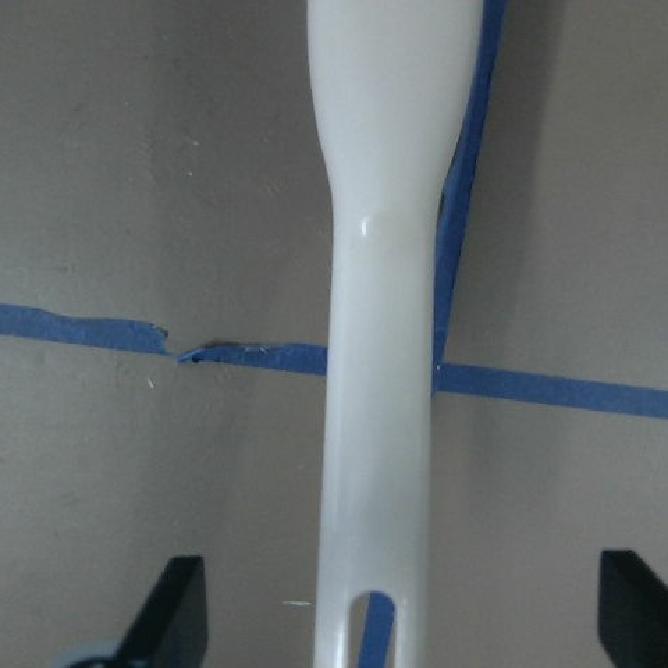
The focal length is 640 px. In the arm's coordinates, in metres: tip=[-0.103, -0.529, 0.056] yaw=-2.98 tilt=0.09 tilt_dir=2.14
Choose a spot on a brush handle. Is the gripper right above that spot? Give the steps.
Brush handle: pixel (393, 61)
Where the gripper would land: (399, 571)
Offset right in the picture ≈ -0.001 m
Offset up in the picture ≈ 0.121 m
Picture right, in the arm's axes = (cos(yaw), sin(yaw)) = (cos(-2.98), sin(-2.98)) = (-0.987, -0.161)
Picture up, in the arm's axes = (-sin(yaw), cos(yaw)) = (0.161, -0.987)
Move = offset right · picture right + offset up · picture up = -0.001 · (-0.987, -0.161) + 0.121 · (0.161, -0.987) = (0.020, -0.119) m
Target = tip + move = (-0.103, -0.529) + (0.020, -0.119) = (-0.083, -0.648) m
Distance to move = √(0.020² + (-0.119)²) = 0.121 m
Lined up (within 0.02 m)? 0.121 ≥ 0.02, so no
